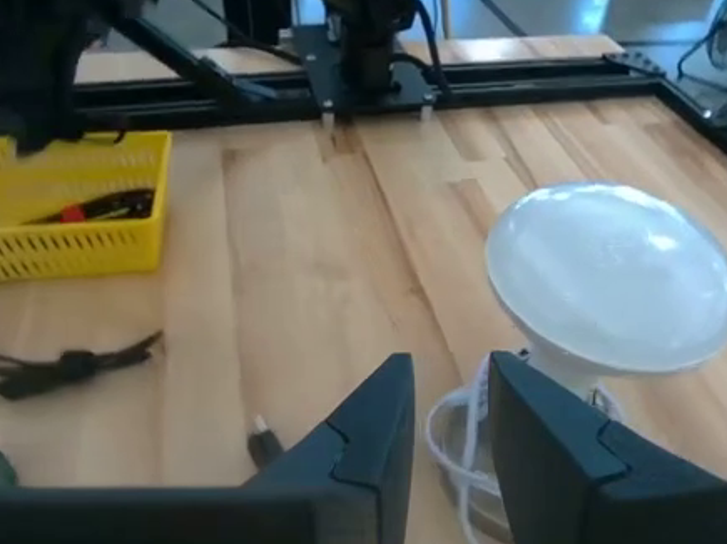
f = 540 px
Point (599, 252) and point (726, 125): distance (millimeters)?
525 mm

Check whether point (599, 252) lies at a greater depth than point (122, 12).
No

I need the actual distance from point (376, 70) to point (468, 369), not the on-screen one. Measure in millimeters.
351 mm

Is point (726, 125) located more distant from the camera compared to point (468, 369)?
Yes

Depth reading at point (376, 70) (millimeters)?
570 mm

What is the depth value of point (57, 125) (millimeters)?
382 mm

